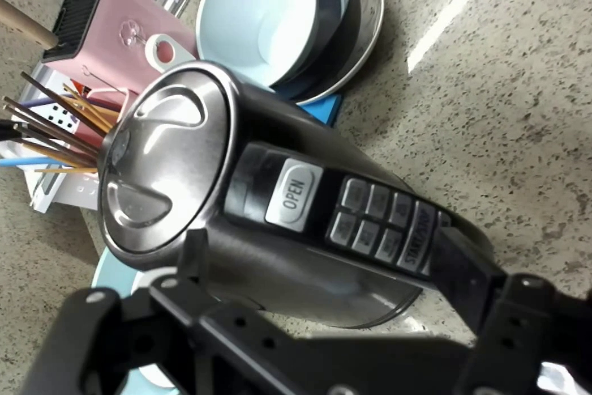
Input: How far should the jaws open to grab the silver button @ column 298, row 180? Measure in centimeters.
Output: 1.7 centimeters
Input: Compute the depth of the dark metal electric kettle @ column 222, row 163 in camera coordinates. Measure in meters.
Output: 0.186 meters
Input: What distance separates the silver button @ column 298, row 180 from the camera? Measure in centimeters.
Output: 17.6 centimeters
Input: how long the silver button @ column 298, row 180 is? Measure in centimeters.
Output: 2.9 centimeters
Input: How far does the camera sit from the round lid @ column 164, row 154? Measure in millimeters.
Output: 213 millimeters
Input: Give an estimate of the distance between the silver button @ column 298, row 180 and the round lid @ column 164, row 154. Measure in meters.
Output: 0.075 meters
